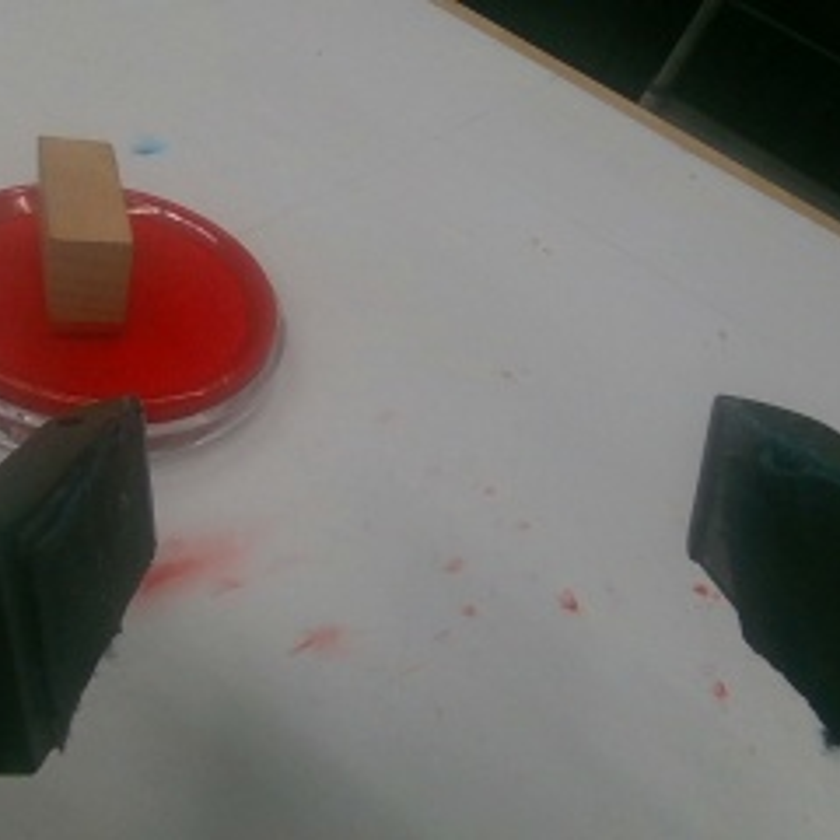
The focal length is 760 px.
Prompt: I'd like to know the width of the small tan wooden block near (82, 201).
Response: 1.6 centimeters.

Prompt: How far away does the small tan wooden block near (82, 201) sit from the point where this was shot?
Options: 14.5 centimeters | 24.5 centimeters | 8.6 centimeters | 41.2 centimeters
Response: 14.5 centimeters

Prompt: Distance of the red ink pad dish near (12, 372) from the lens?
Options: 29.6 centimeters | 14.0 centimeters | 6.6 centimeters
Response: 14.0 centimeters

